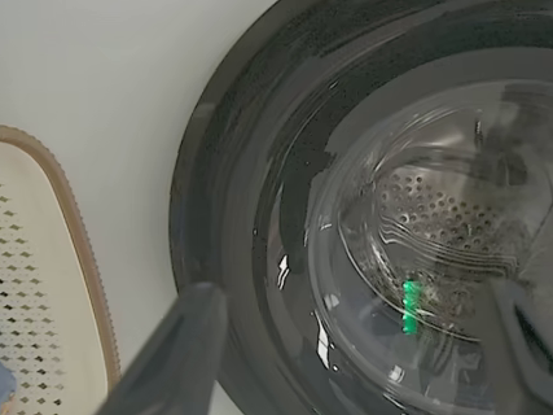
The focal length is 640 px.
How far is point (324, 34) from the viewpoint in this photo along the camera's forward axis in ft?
1.26

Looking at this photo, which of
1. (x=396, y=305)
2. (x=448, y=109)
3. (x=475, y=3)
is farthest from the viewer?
(x=396, y=305)

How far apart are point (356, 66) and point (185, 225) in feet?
0.55

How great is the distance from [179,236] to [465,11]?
25.0cm

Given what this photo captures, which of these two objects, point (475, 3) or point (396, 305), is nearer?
point (475, 3)

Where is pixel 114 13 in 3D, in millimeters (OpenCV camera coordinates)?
(-106, -128, 443)

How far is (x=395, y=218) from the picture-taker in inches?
20.00

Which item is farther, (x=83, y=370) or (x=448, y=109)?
(x=83, y=370)

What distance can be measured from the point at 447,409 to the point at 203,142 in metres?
0.30

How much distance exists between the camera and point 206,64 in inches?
17.34

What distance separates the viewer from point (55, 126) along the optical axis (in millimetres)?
503

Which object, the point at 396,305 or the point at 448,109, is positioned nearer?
the point at 448,109

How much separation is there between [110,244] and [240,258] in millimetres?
129

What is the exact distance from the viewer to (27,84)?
491 millimetres

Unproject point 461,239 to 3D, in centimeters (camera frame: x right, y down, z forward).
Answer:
(14.8, 2.6, 50.4)

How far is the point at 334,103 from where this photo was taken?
1.361 feet

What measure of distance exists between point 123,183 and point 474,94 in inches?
10.59

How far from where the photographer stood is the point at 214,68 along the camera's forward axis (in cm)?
44.0

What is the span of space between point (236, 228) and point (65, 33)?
0.18 m

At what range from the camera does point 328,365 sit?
521 mm

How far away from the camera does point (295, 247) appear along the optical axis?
1.595ft

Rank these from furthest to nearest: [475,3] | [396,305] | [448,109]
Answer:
[396,305]
[448,109]
[475,3]

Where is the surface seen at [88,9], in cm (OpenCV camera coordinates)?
(-12.3, -13.1, 44.7)
